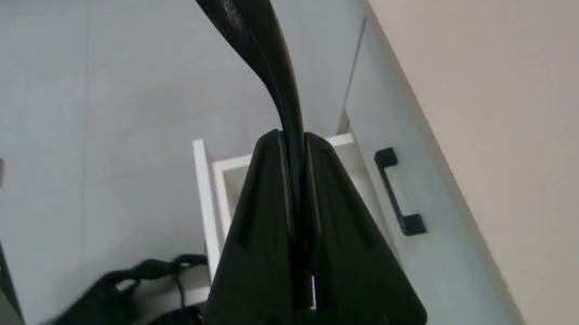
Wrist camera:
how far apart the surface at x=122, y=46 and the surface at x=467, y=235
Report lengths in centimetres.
About 141.7 centimetres.
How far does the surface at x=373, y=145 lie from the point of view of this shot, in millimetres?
About 470 millimetres.
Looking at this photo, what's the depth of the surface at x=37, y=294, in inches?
About 38.9 inches.
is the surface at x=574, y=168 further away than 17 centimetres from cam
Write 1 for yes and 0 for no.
1
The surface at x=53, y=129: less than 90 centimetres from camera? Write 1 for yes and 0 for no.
0
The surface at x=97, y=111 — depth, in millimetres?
About 1220 millimetres.
